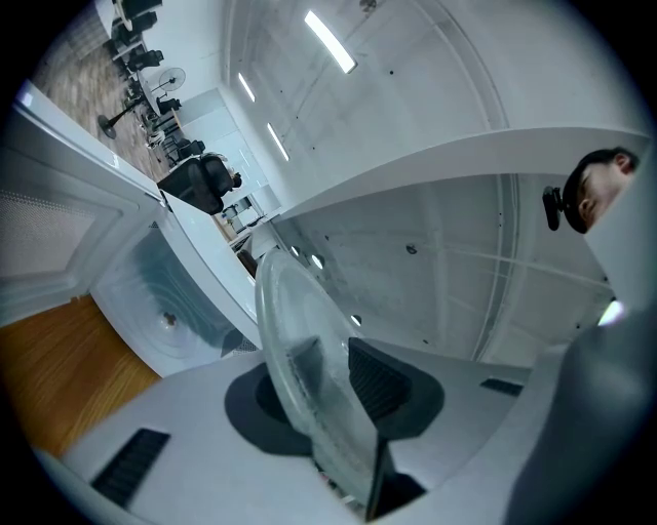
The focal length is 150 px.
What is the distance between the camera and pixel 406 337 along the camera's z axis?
4.028m

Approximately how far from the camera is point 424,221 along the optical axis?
76.55 inches

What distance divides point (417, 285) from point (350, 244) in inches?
67.74

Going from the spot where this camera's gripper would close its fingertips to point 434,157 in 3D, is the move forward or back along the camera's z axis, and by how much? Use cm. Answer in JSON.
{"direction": "forward", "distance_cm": 58.0}

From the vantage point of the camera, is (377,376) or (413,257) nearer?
(377,376)

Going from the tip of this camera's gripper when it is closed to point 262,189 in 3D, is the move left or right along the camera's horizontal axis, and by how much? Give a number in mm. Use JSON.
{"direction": "left", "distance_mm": 2080}

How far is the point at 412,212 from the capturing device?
2009mm

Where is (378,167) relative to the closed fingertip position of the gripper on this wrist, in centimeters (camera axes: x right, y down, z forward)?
(37.3, -80.5, 96.0)

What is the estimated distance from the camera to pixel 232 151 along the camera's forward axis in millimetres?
3333

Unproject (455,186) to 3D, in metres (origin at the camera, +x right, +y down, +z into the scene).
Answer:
(1.436, -0.887, 1.376)

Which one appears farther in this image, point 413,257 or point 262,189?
point 262,189

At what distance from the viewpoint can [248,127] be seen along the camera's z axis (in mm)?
3180

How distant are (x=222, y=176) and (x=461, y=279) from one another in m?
3.158

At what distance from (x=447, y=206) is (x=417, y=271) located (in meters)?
1.300

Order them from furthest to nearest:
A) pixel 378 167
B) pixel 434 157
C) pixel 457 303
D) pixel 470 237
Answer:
pixel 457 303
pixel 470 237
pixel 378 167
pixel 434 157

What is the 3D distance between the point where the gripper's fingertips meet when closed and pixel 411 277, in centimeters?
309.3

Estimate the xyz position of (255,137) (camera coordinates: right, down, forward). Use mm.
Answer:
(-2066, -3503, 3369)

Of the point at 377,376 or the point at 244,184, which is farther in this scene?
the point at 244,184

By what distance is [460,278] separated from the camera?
6.434ft

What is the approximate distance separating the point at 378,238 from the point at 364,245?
44.0cm

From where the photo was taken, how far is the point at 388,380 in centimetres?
6.2

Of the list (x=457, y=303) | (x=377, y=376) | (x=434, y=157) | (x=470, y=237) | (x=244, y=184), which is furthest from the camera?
(x=244, y=184)

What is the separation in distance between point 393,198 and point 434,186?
0.632 m

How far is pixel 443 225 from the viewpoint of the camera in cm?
174.3

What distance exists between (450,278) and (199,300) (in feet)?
9.481

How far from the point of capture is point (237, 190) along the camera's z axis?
149.62 inches

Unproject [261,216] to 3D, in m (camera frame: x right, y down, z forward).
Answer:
(-2.144, -1.472, 4.540)
